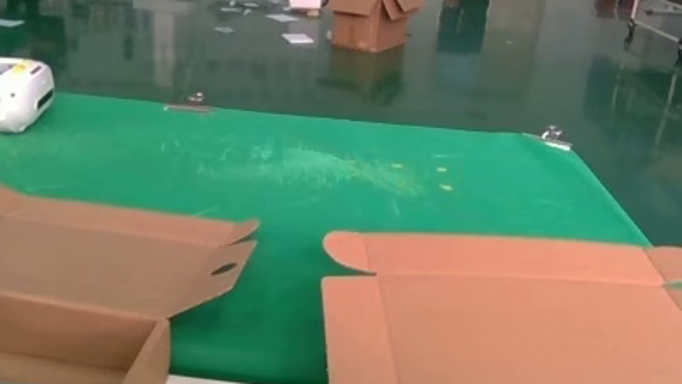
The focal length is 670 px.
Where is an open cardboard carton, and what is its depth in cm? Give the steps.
Pixel: (372, 16)
Endpoints: (331, 14), (413, 14)
Apparent span = 413 - 331 = 82 px
True span ≈ 51.8 cm
Depth = focal length * true span / apparent span = 670 * 51.8 / 82 = 423.2 cm
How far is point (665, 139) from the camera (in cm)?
326.5
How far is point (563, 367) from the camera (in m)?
0.438
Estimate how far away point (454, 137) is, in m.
0.977
